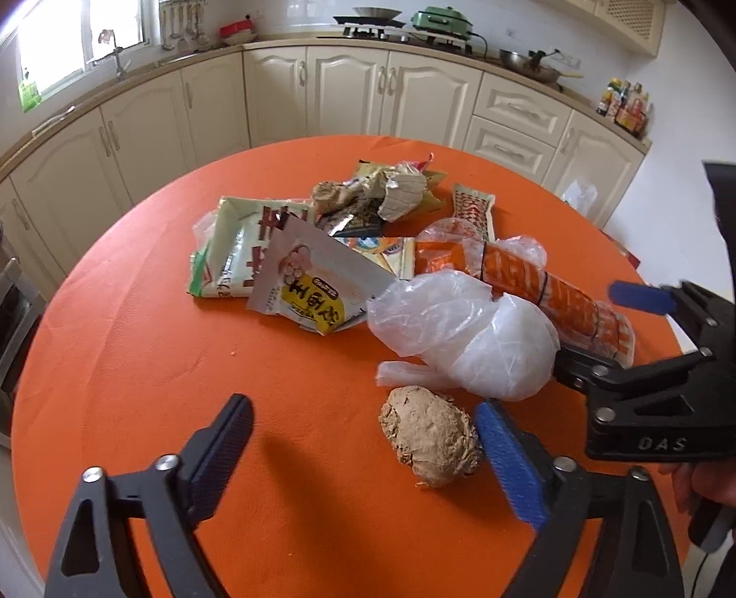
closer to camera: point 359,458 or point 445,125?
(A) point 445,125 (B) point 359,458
B
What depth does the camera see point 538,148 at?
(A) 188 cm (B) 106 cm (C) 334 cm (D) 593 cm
B
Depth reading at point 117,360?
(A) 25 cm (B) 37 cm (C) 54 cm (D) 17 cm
D
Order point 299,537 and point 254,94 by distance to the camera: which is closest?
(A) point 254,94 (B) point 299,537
B
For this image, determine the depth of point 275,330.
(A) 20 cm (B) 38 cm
A
